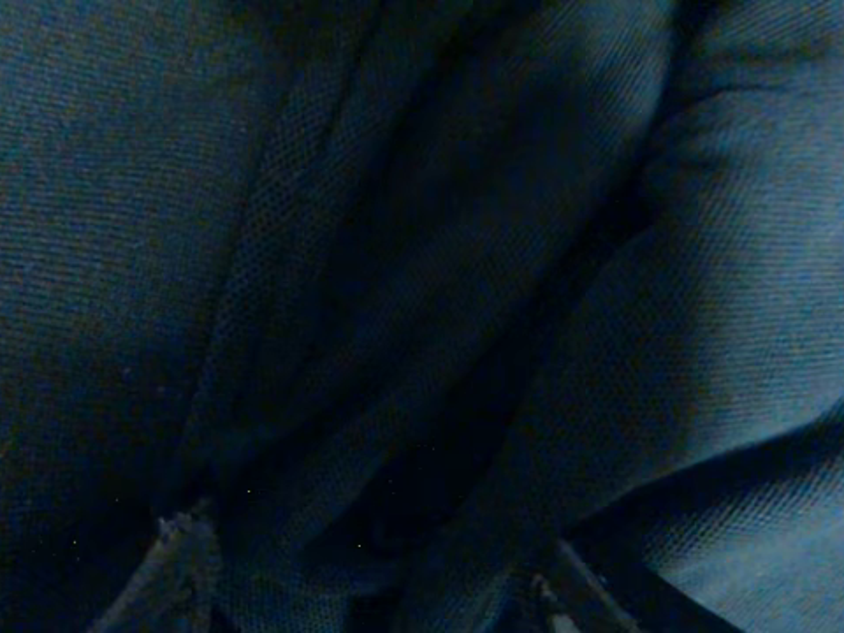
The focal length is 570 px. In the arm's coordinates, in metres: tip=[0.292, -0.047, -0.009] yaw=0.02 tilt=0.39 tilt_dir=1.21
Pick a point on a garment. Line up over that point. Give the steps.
Garment: pixel (421, 282)
Going straight down, the gripper lands at: (358, 519)
Error right in the picture ≈ 0.010 m
Error up in the picture ≈ 0.039 m
Picture right, in the arm's axes = (cos(yaw), sin(yaw)) = (cos(0.02), sin(0.02)) = (1.000, 0.020)
Picture up, in the arm's axes = (-sin(yaw), cos(yaw)) = (-0.020, 1.000)
Move = error right × picture right + error up × picture up = 0.010 × (1.000, 0.020) + 0.039 × (-0.020, 1.000) = (0.009, 0.039) m
Goal = tip + move = (0.292, -0.047) + (0.009, 0.039) = (0.301, -0.008) m
Length of the move = √(0.009² + 0.039²) = 0.040 m
Lined up before the move (within 0.02 m)? 0.040 ≥ 0.02, so no
